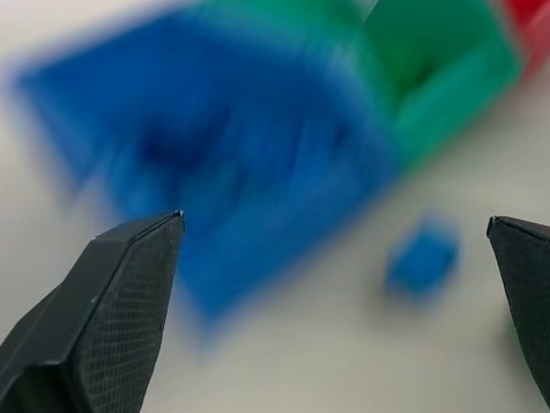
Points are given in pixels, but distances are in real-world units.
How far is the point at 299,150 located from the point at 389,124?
1.89 inches

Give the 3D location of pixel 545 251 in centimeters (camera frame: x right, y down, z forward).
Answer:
(4.8, 0.8, 7.8)

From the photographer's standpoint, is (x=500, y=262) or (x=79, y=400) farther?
(x=500, y=262)

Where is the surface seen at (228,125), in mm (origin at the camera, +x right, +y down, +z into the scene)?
(-28, -49, 277)

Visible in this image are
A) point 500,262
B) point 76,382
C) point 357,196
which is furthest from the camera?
point 357,196

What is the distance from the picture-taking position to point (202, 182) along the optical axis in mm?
262

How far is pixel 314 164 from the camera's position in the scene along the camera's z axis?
219mm

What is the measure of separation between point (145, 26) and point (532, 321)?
24.9 centimetres

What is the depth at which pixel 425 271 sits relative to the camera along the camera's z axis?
0.655 feet

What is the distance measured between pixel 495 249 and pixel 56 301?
0.086 metres

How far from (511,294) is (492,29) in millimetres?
210

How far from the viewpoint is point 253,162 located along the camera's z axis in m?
0.257

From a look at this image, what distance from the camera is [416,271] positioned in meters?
0.200

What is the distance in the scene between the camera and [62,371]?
0.058 m

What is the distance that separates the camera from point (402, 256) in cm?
20.9

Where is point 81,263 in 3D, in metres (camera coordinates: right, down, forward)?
(-0.030, 0.009, 0.074)

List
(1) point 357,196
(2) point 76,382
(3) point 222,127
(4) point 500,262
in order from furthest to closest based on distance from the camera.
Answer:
(3) point 222,127, (1) point 357,196, (4) point 500,262, (2) point 76,382

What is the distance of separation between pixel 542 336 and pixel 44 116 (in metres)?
0.227

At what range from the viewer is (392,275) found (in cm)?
20.5

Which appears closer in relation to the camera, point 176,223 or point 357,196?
point 176,223

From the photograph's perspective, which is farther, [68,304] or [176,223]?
[176,223]

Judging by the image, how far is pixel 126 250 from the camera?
0.075 metres

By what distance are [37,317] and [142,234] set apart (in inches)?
0.90
